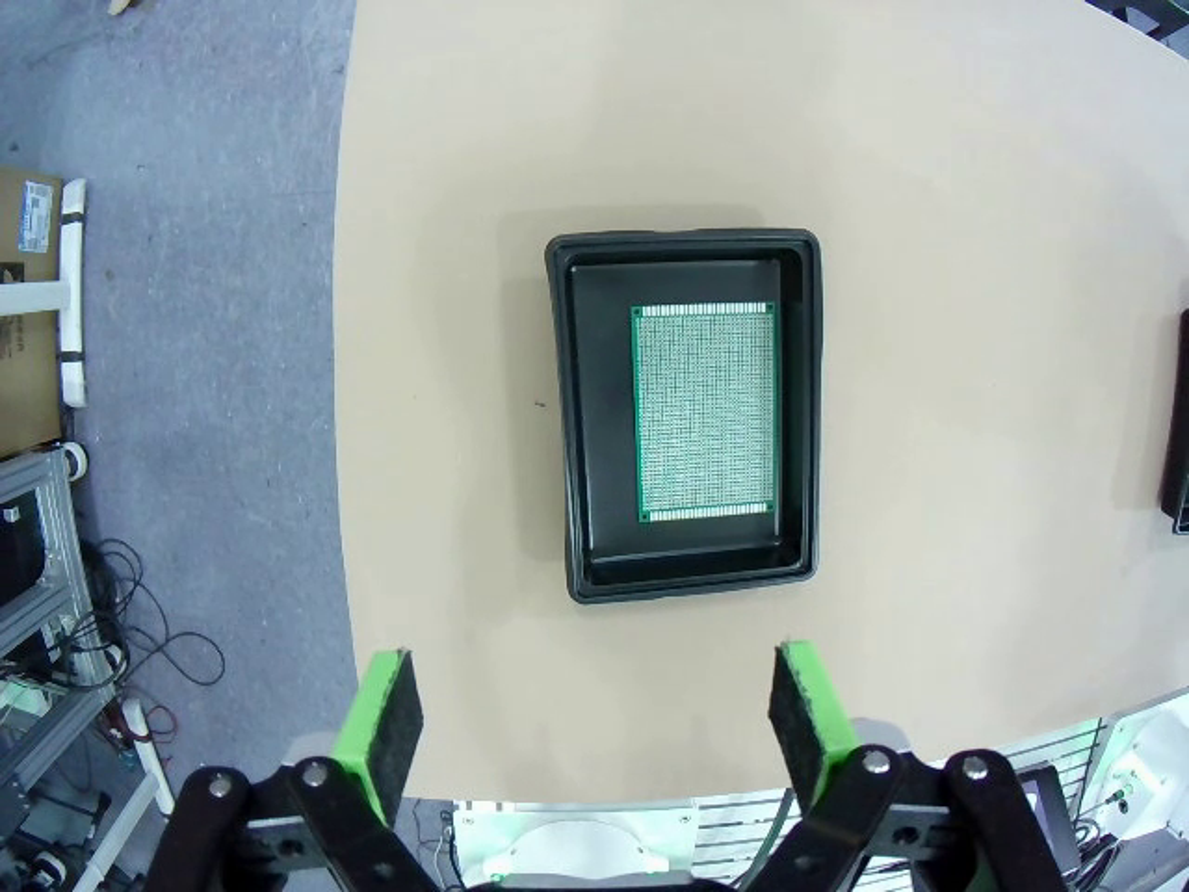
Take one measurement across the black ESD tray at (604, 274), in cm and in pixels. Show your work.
Real size ≈ 13.1 cm
Edge pixels: (563, 420), (817, 402)
Size in pixels = sqrt((817 - 563)^2 + (420 - 402)^2) = 255 px
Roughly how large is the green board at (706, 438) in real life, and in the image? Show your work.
Real size ≈ 11.9 cm
Edge pixels: (703, 303), (709, 517)
Size in pixels = sqrt((709 - 703)^2 + (517 - 303)^2) = 214 px
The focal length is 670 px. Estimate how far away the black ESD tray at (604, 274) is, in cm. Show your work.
Depth = focal length * real size / size in pixels = 670 * 13.1 / 255 = 34.4 cm
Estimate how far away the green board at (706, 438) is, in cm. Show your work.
Depth = focal length * real size / size in pixels = 670 * 11.9 / 214 = 37.3 cm
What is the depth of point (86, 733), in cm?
134.8
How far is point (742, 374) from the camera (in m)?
0.356
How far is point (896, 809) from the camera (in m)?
0.090
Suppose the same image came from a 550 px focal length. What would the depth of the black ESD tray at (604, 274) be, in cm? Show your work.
Depth = focal length * real size / size in pixels = 550 * 13.1 / 255 = 28.3 cm
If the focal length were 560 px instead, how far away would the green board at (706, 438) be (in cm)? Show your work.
Depth = focal length * real size / size in pixels = 560 * 11.9 / 214 = 31.1 cm
